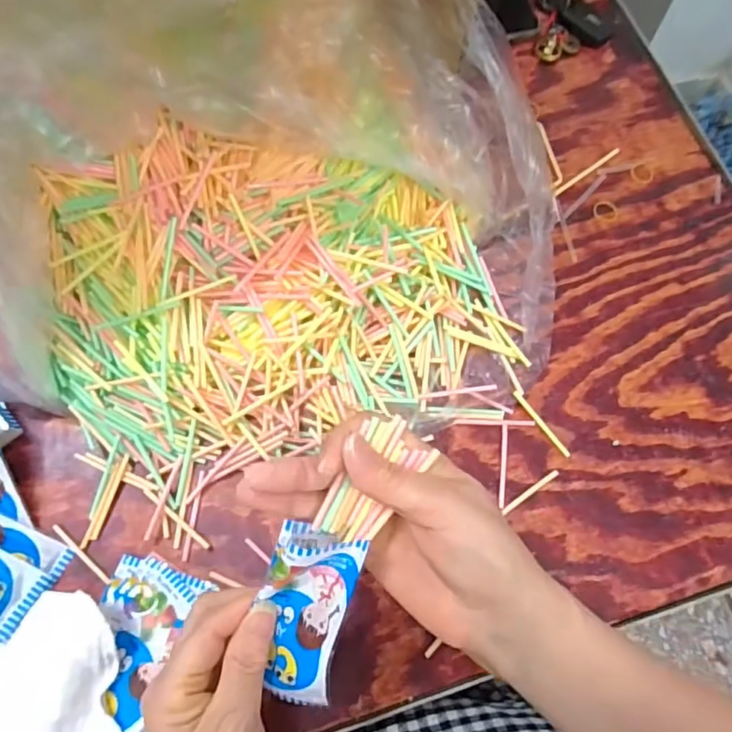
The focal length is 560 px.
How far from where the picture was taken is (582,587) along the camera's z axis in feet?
1.276

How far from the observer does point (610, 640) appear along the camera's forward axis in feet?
0.882

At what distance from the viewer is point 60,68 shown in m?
0.391

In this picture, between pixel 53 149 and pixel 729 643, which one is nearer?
pixel 53 149

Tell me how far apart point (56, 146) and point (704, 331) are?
1.702 feet

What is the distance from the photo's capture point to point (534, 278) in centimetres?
42.9

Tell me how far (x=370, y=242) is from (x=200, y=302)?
0.136 meters

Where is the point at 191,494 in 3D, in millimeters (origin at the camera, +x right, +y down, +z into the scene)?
(-125, 92, 405)

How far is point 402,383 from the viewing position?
43.2 cm

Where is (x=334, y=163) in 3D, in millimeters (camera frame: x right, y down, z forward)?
(-24, -158, 445)

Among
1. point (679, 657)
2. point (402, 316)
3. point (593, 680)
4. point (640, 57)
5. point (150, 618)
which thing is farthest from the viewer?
point (679, 657)

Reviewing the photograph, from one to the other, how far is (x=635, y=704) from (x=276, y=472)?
20.5 centimetres

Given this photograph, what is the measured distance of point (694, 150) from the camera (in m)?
0.524

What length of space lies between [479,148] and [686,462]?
289mm

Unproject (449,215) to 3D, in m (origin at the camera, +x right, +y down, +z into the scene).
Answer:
(0.066, -0.119, 0.450)

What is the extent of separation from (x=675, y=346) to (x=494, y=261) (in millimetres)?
162

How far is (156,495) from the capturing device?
15.83 inches

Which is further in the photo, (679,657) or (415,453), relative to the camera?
(679,657)

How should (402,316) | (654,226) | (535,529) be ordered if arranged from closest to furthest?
1. (535,529)
2. (402,316)
3. (654,226)

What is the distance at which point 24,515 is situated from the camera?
0.392m

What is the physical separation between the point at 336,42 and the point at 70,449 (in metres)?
0.351

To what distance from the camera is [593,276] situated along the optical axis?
1.551ft

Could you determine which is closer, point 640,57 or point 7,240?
point 7,240
